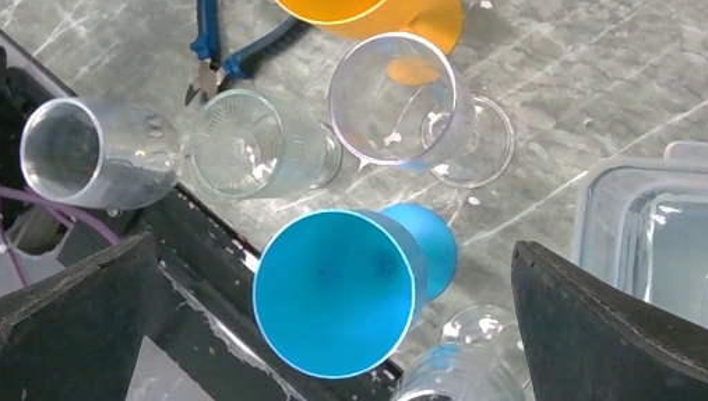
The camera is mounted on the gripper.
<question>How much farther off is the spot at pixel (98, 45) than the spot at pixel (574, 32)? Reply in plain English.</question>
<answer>Around 12.9 centimetres, I think.</answer>
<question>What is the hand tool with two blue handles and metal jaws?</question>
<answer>It looks like a pair of small pliers or wire cutters.</answer>
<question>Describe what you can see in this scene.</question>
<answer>Several drinking vessels lie on a grey, marble-like surface, some clear and others brightly coloured. A blue-handled tool is near the top, a clear plastic container is at the right, and black equipment with a purple cable is at the left. Two dark gripper fingers reach in from the lower sides.</answer>
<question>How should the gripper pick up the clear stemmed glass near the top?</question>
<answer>Grip it gently around the bowl or stem, and avoid bumping the things close to it.</answer>
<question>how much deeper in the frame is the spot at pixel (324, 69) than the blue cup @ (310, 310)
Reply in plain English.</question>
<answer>13.0 centimetres more distance.</answer>
